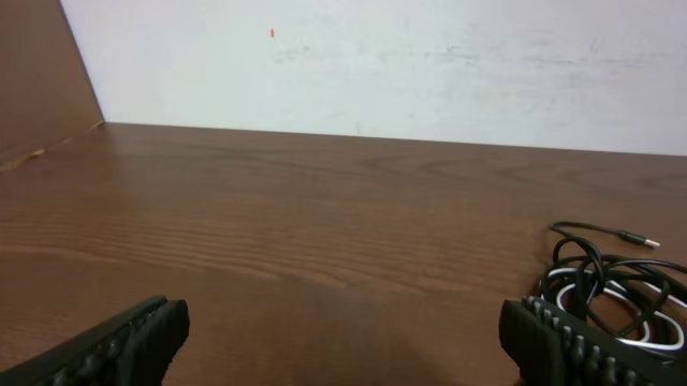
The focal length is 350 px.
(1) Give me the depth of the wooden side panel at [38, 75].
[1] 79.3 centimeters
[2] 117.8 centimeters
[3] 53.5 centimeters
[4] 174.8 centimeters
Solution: [3]
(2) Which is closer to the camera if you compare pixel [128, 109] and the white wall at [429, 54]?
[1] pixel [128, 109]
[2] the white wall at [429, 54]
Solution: [2]
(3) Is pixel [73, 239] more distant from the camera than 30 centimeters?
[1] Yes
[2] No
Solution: [1]
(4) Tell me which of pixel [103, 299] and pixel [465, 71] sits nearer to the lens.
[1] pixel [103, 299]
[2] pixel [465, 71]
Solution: [1]
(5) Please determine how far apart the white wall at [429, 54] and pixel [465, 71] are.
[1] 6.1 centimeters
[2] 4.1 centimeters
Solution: [1]
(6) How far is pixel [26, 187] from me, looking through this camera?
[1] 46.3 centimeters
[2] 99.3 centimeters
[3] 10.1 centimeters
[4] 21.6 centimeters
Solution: [1]
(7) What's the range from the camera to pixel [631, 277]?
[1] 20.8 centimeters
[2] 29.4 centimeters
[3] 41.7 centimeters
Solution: [2]
